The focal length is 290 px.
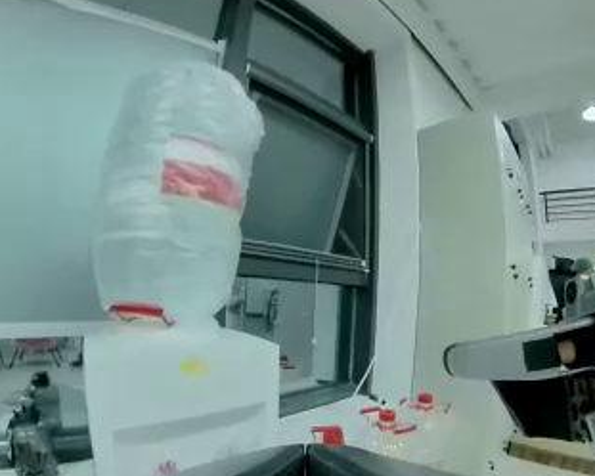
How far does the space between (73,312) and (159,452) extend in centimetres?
70.3

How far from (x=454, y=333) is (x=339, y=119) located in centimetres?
129.4

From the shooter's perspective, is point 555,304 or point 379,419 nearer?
point 379,419

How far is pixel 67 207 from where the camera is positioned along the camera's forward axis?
83.9 centimetres

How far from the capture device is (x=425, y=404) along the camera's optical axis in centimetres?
108.2

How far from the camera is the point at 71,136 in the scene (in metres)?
0.868

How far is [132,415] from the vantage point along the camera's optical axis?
1.011 feet

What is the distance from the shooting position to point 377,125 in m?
1.859

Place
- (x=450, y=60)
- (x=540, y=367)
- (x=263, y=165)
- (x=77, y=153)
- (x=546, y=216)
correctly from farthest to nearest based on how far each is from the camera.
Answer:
(x=546, y=216), (x=450, y=60), (x=263, y=165), (x=77, y=153), (x=540, y=367)

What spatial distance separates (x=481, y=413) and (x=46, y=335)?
1758 millimetres

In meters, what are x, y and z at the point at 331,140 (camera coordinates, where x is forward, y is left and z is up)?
(1.780, -0.206, 0.601)

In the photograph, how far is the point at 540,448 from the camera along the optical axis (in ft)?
3.742

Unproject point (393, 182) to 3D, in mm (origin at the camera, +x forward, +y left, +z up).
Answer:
(1688, -558, 340)

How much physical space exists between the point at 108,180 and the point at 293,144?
1.251 metres

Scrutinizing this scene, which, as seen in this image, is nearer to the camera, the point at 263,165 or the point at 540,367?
the point at 540,367

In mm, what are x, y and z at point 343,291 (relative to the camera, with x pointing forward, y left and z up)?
(1760, -287, -328)

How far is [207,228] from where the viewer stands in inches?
18.31

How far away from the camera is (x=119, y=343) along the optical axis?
34.5cm

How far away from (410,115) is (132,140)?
1669mm

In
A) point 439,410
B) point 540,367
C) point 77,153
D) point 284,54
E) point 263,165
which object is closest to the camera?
point 540,367

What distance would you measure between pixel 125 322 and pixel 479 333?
1351 millimetres

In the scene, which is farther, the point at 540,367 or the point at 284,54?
the point at 284,54

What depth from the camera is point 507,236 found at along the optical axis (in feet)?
3.805
